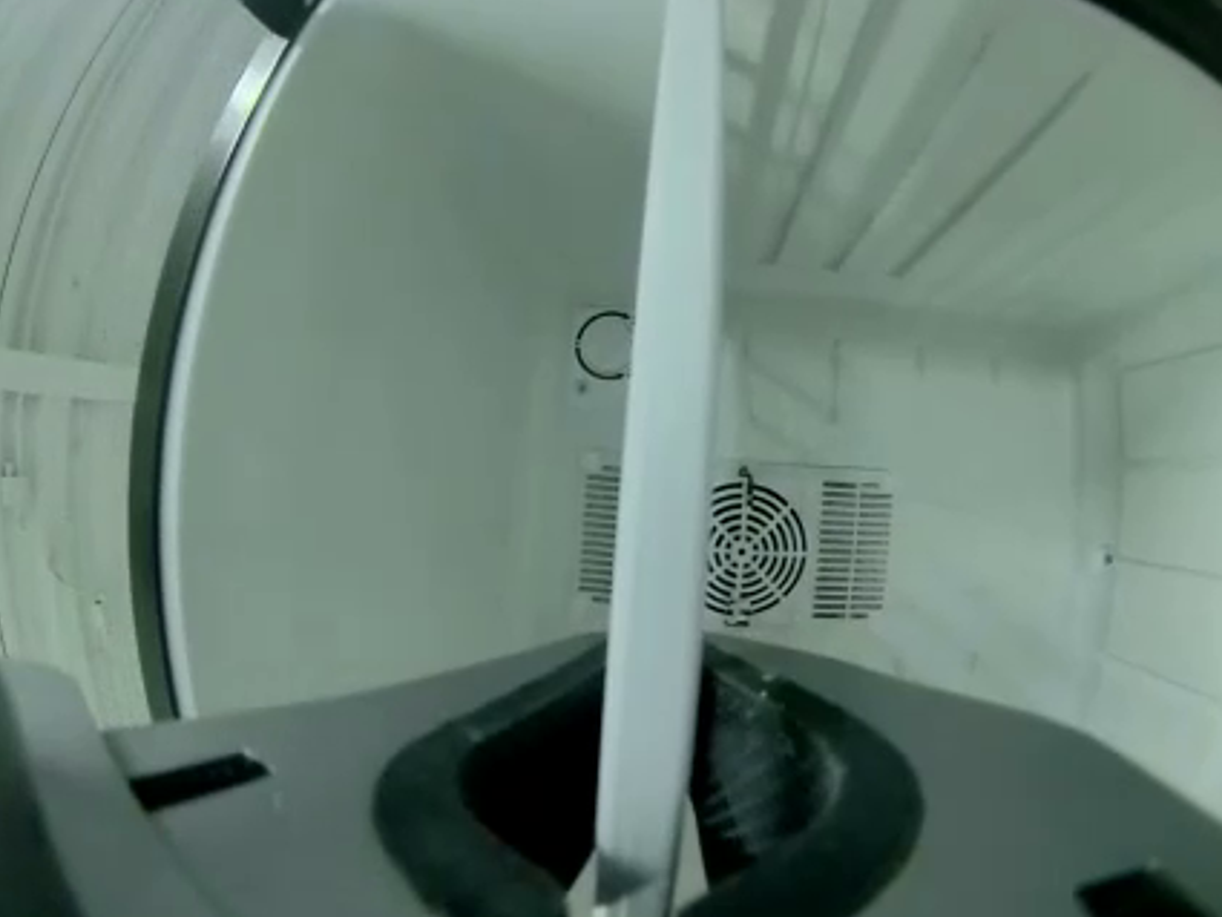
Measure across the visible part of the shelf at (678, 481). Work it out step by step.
Real size ≈ 1.4 cm
Endpoints: (623, 476), (709, 484)
Size in the image = sqrt((709 - 623)^2 + (484 - 476)^2) = 86 px
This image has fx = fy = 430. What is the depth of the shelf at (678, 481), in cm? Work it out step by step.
Depth = focal length * real size / size in the image = 430 * 1.4 / 86 = 7.0 cm
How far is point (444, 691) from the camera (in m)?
0.071
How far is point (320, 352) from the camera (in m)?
0.124
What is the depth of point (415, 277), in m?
0.153
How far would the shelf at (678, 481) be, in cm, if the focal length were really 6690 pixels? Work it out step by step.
Depth = focal length * real size / size in the image = 6690 * 1.4 / 86 = 108.9 cm
